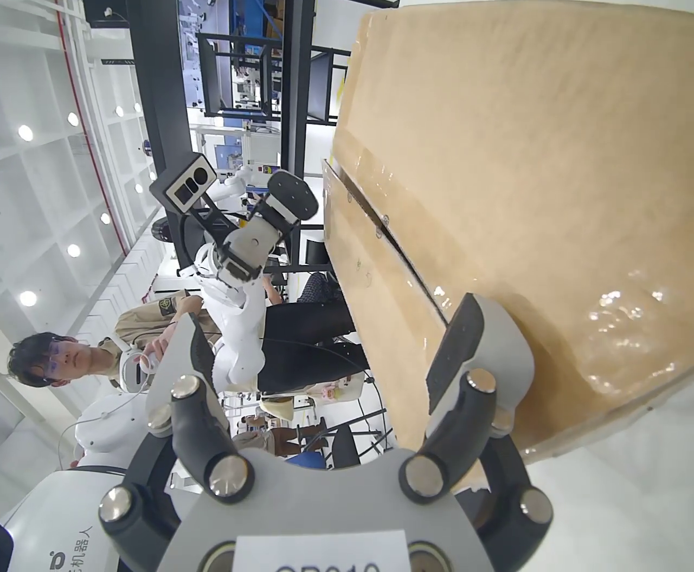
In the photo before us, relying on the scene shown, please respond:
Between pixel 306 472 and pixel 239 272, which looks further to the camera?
pixel 239 272

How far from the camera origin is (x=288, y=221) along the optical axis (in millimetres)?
301

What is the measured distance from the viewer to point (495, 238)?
9.5 cm

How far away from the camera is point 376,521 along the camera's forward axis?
0.054m

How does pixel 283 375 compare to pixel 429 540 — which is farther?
pixel 283 375

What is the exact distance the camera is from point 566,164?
0.071 metres

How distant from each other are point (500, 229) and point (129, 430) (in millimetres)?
622

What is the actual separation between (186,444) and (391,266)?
14.1cm

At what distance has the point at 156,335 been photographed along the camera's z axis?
0.907 meters

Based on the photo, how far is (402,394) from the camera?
16.5 centimetres

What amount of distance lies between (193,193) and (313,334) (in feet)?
2.504

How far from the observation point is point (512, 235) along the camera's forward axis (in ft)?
0.290

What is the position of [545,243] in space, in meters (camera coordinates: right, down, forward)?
(0.063, -0.013, 0.078)

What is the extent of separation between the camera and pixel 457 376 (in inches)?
3.01

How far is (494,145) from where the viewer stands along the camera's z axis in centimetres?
9.3

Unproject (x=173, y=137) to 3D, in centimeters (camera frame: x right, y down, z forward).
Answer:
(-43.7, -39.0, 65.2)

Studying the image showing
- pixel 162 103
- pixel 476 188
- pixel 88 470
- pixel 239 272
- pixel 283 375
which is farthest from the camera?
pixel 283 375

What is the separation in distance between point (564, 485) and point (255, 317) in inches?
18.75

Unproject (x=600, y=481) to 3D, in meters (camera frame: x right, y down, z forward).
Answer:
(0.216, 0.161, 0.196)

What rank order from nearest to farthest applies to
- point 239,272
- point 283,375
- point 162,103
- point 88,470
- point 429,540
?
point 429,540 < point 239,272 < point 88,470 < point 162,103 < point 283,375

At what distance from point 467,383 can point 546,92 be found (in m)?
0.115

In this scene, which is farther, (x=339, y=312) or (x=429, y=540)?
(x=339, y=312)

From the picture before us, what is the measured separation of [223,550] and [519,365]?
0.084 m
